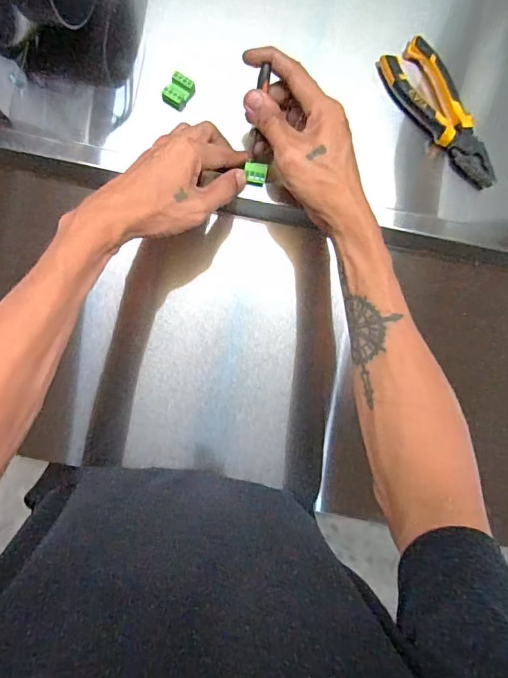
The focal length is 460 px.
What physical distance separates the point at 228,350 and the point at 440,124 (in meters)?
0.314

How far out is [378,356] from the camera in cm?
36.8

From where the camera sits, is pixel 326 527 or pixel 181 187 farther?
pixel 326 527

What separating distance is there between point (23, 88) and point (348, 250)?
0.358 m

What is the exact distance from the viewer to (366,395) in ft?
1.243

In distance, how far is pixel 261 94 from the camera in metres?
0.370

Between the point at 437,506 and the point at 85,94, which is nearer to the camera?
the point at 437,506

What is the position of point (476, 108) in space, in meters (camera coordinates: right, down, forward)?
(0.289, -0.299, 0.586)

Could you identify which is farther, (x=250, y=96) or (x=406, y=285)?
(x=406, y=285)

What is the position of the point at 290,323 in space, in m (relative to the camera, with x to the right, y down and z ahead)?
(0.040, -0.018, 0.504)

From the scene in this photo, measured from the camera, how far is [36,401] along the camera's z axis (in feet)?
1.069

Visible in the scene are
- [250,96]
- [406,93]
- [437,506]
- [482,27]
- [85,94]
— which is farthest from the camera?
[482,27]

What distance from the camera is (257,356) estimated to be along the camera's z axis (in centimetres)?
51.8

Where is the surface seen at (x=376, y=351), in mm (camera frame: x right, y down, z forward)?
(98, 9, 371)

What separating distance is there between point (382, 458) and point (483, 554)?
88mm

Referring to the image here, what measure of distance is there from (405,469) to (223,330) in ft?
0.793

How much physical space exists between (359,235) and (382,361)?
102 mm

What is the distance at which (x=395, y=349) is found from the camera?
1.180 ft

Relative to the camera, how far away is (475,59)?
2.058 ft

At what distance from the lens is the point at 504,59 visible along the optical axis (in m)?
0.542

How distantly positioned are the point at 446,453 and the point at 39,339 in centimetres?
30.3

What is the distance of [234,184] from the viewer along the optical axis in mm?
398

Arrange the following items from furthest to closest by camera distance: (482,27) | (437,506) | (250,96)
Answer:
(482,27), (250,96), (437,506)
